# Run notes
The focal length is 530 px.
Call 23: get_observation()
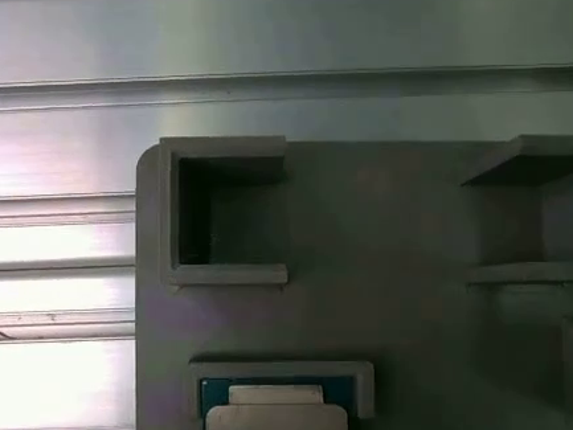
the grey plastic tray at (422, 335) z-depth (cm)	17
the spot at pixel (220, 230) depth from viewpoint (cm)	17
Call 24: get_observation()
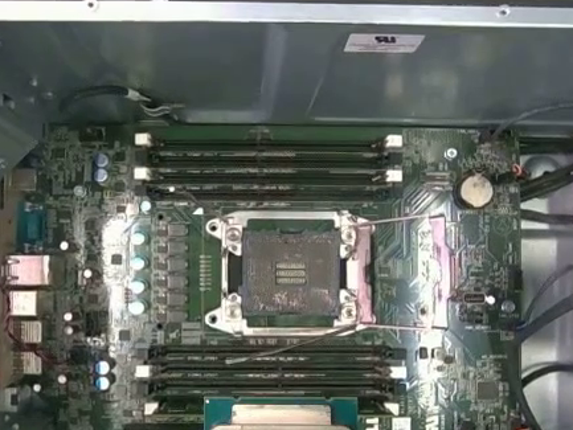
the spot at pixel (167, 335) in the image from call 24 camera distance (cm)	31
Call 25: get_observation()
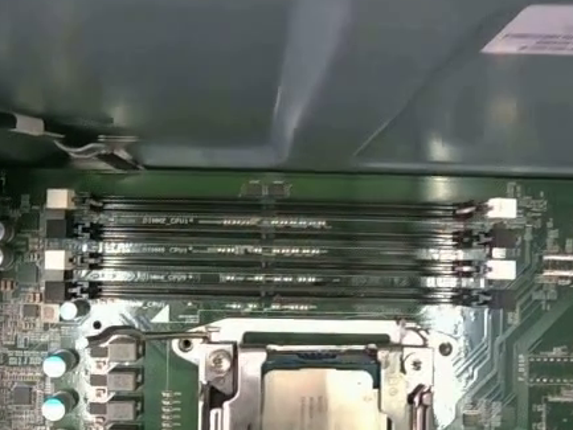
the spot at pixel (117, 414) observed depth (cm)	18
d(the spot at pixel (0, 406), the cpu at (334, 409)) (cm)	12
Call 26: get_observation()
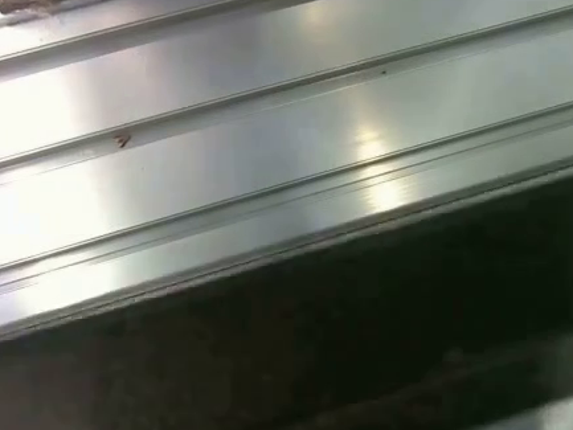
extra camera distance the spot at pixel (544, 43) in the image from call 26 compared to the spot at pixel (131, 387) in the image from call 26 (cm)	5
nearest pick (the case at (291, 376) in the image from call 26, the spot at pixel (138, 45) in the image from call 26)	case at (291, 376) in the image from call 26
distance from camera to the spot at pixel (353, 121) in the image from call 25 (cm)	14
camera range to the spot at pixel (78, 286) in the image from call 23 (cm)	17
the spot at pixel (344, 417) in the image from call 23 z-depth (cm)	15
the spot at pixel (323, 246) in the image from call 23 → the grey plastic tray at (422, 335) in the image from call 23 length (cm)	4
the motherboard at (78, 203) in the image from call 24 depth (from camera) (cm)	32
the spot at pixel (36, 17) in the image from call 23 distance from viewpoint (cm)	18
